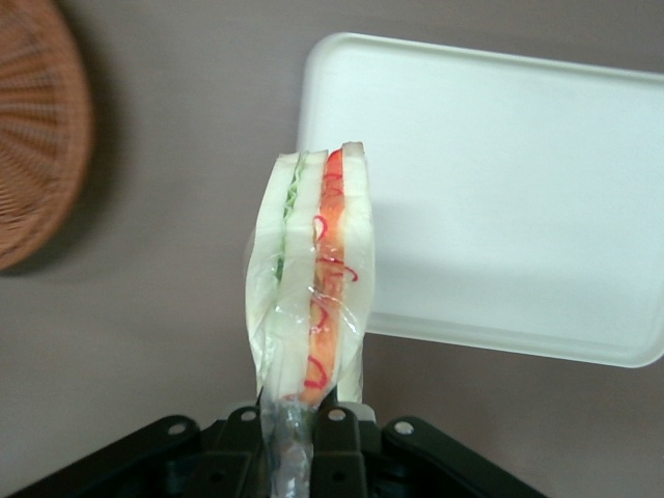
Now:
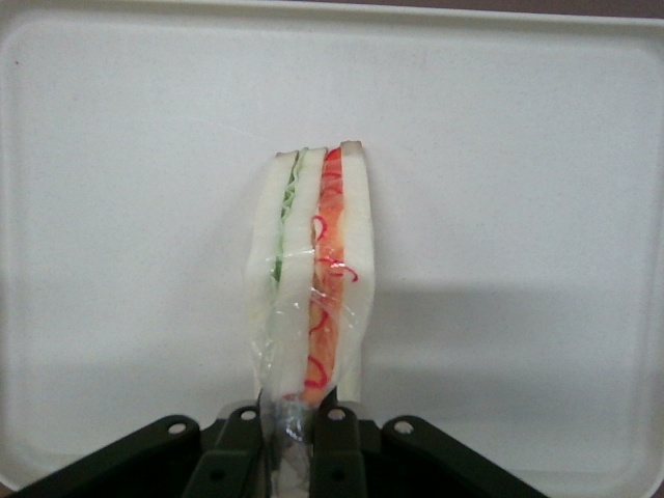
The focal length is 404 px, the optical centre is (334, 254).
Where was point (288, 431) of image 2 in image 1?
moved
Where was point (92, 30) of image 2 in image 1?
[376, 55]
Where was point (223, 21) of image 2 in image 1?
[455, 56]
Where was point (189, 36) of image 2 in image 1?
[433, 64]
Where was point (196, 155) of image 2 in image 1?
[426, 136]
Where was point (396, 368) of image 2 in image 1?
[521, 273]
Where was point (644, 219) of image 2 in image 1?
out of view
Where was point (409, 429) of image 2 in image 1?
on the gripper
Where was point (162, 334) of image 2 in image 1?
[389, 240]
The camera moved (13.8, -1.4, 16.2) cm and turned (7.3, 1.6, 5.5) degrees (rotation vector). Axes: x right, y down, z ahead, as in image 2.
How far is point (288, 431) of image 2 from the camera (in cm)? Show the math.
In image 1: it moved, so can't triangulate
Depth: about 12.0 cm
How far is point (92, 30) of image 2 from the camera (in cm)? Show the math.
In image 1: (376, 55)
Lens distortion: small
Corrected for the turn = (376, 55) rotated by (-7.3, -1.6, -5.5) degrees = (347, 113)
Shift in x = 347 - 92 = 255 px
Pixels from centre = 347 - 334 = 13 px
Depth = (focal length * move right - pixels from centre * move ahead) / shift = (404 * 13.8 - 13 * 16.2) / 255 = (5575.2 - 210.6) / 255 = 5364.6 / 255 = 21.0 cm
